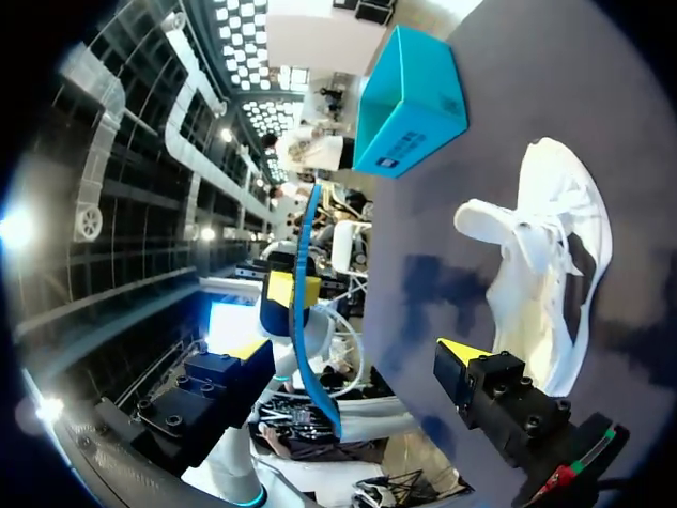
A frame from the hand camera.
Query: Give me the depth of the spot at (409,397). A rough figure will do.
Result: 46 cm
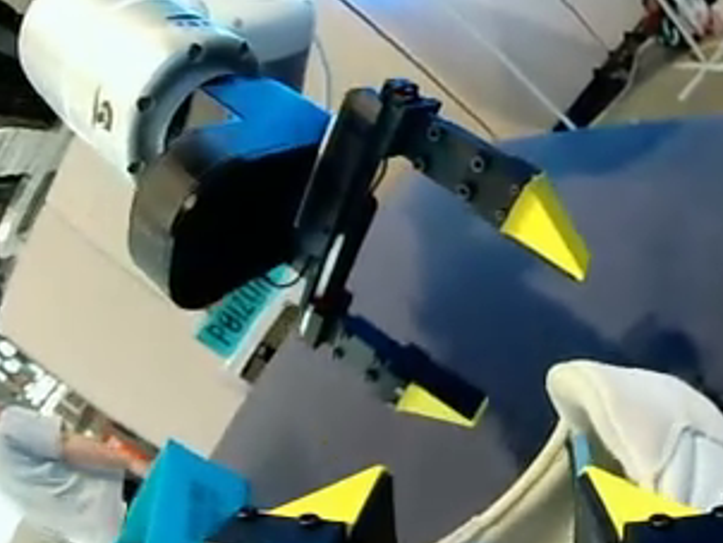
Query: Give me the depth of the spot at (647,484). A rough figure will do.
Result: 12 cm
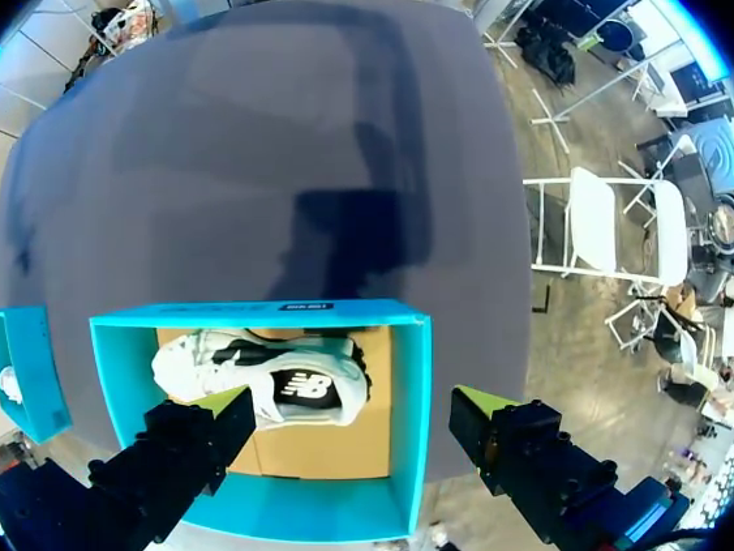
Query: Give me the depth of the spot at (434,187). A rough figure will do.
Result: 37 cm
